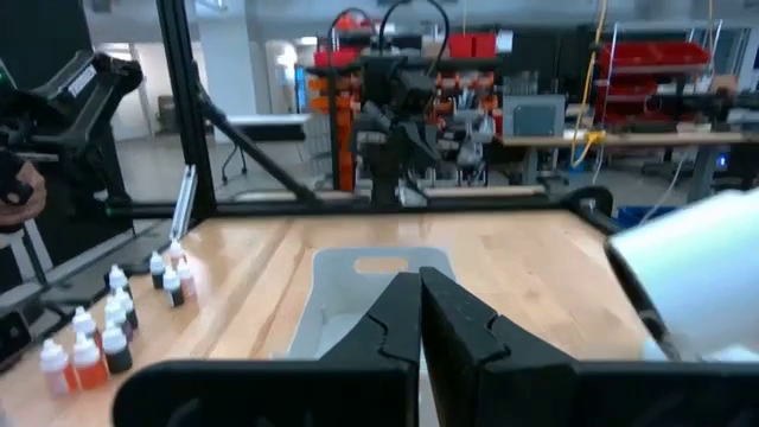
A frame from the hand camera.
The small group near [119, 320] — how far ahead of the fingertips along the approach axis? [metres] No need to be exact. 0.23 metres
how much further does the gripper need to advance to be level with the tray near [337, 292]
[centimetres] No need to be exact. 27 centimetres
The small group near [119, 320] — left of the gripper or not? yep
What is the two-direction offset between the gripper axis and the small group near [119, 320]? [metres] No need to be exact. left 0.28 metres; down 0.18 metres
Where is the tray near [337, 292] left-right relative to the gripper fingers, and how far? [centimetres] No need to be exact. left 6 centimetres
